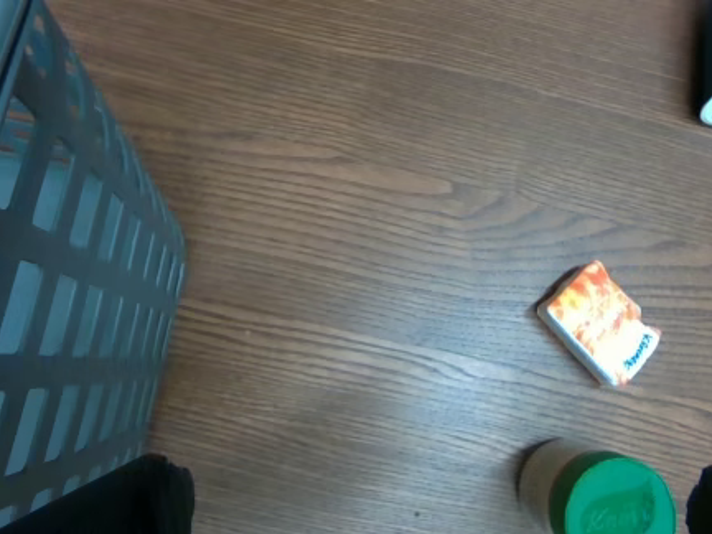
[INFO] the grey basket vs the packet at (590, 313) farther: The packet.
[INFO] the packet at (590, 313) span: 7.8 centimeters.
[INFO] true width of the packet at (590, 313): 5.4 centimeters.
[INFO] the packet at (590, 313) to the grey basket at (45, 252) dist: 30.4 centimeters.
